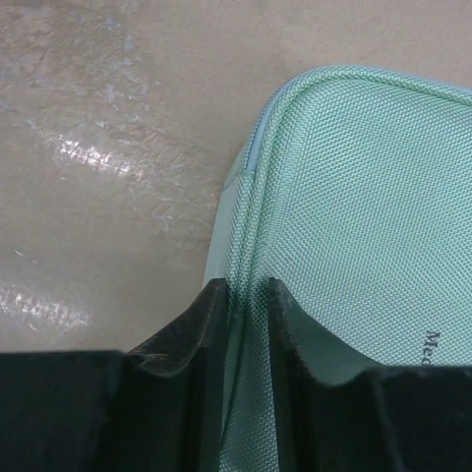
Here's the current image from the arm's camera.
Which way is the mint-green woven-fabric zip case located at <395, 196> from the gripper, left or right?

Right.

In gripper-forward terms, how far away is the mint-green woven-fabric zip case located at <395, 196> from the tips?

0.030 m.

